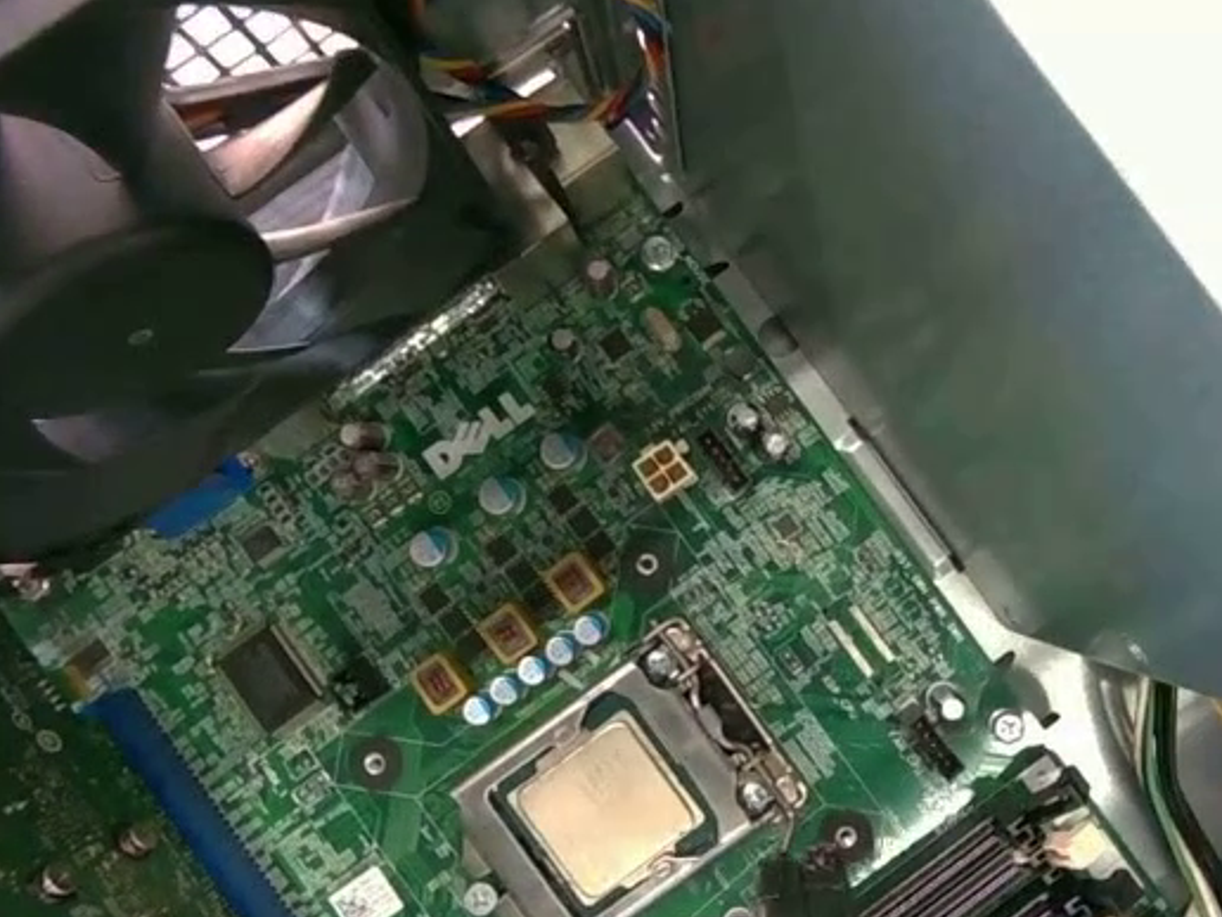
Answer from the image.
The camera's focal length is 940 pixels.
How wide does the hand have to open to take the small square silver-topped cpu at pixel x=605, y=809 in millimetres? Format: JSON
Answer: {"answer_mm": 34}
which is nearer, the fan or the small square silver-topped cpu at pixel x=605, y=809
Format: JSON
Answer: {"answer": "fan"}
